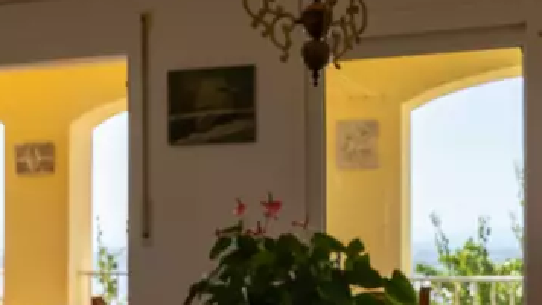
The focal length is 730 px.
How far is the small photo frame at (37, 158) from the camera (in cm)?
565.6
